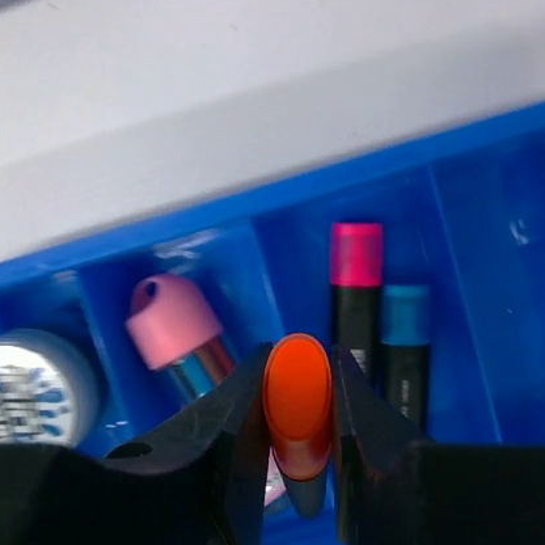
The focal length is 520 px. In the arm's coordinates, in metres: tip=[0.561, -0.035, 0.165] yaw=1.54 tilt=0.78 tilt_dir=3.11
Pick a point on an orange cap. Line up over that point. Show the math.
Orange cap: pixel (298, 374)
Spot straight below the gripper: (301, 356)
Gap right in the picture ≈ 0.000 m
Gap up in the picture ≈ 0.003 m
Picture right, in the arm's axes = (cos(yaw), sin(yaw)) = (cos(1.54), sin(1.54)) = (0.031, 1.000)
Picture up, in the arm's axes = (-sin(yaw), cos(yaw)) = (-1.000, 0.031)
Move = gap right * picture right + gap up * picture up = 0.000 * (0.031, 1.000) + 0.003 * (-1.000, 0.031) = (-0.003, 0.000) m
Goal = tip + move = (0.561, -0.035) + (-0.003, 0.000) = (0.558, -0.035) m
Distance to move = sqrt((-0.003)^2 + 0.000^2) = 0.003 m
Already lined up (within 0.02 m)? 0.003 < 0.02, so yes
